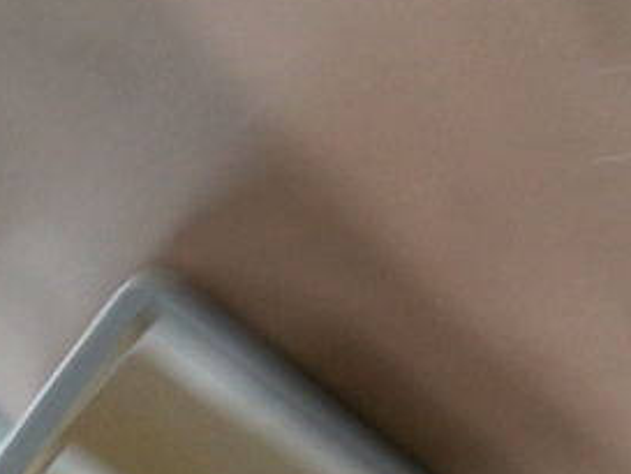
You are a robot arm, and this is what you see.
Input: Checking: how far is pixel (273, 243) from my camera right now in centimeters?
Output: around 32.7 centimetres
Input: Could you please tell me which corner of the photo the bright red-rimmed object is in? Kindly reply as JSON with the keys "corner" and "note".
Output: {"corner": "bottom left", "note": "The object's rim is grey, not bright red."}
Input: What's the distance from my viewpoint to pixel (424, 167) in centimeters?
Output: around 25.5 centimetres
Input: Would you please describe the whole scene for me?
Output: This is a blurry close-up of a plain, brownish-pink surface with soft shadows across it. At the lower left is the corner of an object with a grey, rounded rim and a tan or yellowish area inside it. The photo is too blurred and closely framed to say for certain what the object is.
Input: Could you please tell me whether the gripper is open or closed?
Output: I can't tell; no gripper is clearly visible.
Input: Depth of the point at (327, 472) from the viewer in centimeters?
Output: around 40.3 centimetres
